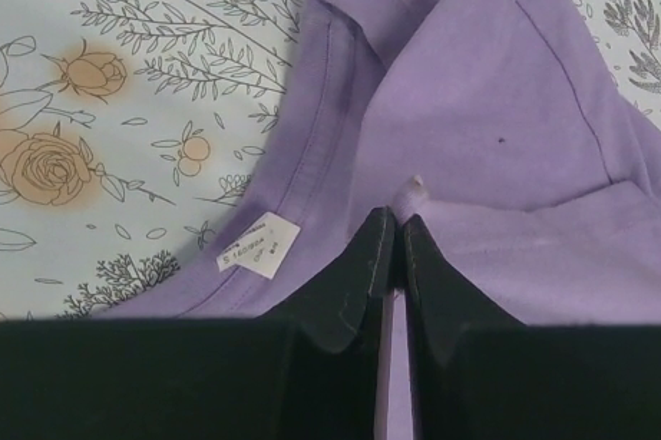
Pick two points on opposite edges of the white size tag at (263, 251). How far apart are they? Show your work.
Physical size ≈ 2.1 cm
Endpoints: (240, 237), (282, 262)
Size in the image = sqrt((282 - 240)^2 + (262 - 237)^2) = 49 px
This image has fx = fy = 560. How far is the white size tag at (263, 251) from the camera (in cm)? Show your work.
Depth = focal length * physical size / size in the image = 560 * 2.1 / 49 = 24.0 cm
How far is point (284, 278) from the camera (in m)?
0.234
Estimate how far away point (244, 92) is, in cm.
22.3
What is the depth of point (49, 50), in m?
0.197
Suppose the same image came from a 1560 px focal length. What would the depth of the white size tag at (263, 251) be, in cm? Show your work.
Depth = focal length * physical size / size in the image = 1560 * 2.1 / 49 = 66.9 cm
